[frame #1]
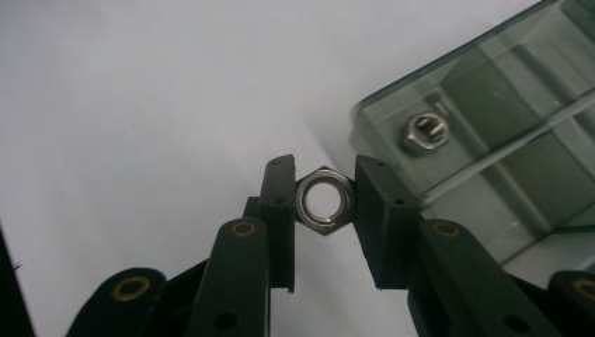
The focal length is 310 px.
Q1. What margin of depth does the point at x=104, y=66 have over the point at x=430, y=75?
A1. About 3.8 cm

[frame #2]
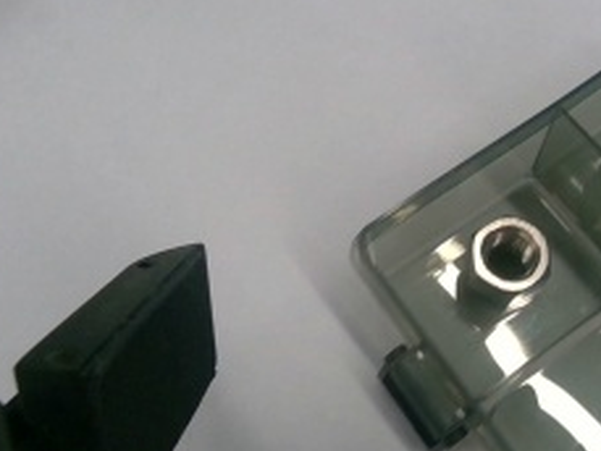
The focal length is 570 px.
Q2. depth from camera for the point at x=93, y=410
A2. About 6.7 cm

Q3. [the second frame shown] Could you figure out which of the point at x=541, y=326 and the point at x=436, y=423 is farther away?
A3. The point at x=541, y=326

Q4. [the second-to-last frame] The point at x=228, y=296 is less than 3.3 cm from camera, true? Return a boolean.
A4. False

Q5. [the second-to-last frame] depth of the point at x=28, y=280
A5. About 15.3 cm

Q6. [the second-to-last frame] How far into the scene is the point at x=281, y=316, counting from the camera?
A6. About 14.6 cm

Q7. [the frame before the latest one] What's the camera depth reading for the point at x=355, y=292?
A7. About 14.8 cm

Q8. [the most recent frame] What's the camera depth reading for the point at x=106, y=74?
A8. About 22.0 cm

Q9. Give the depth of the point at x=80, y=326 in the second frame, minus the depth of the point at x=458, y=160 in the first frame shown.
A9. -8.9 cm

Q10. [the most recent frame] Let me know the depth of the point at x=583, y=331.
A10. About 14.8 cm

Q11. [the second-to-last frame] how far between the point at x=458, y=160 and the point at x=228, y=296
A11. About 15.3 cm

